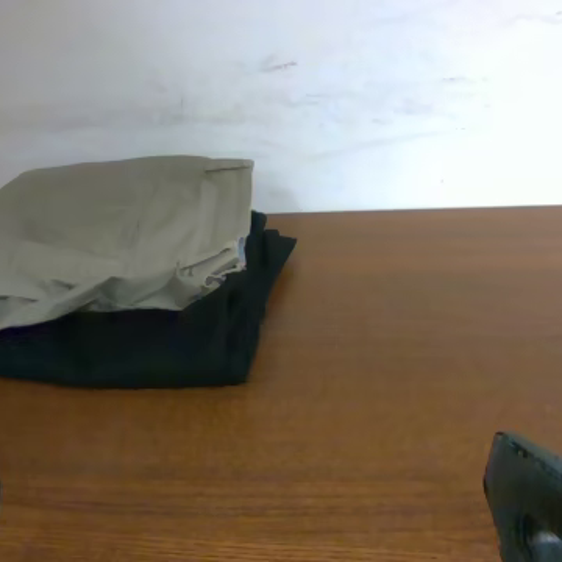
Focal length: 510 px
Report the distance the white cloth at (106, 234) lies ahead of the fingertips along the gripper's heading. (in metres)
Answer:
Approx. 0.350 metres
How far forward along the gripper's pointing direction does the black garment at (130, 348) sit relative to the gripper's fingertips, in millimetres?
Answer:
Approx. 234 millimetres
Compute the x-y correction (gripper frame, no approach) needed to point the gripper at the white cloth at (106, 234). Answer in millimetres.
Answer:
Left by 123 millimetres, then down by 87 millimetres
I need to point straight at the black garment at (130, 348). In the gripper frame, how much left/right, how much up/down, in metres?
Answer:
Left by 0.082 metres, then down by 0.131 metres
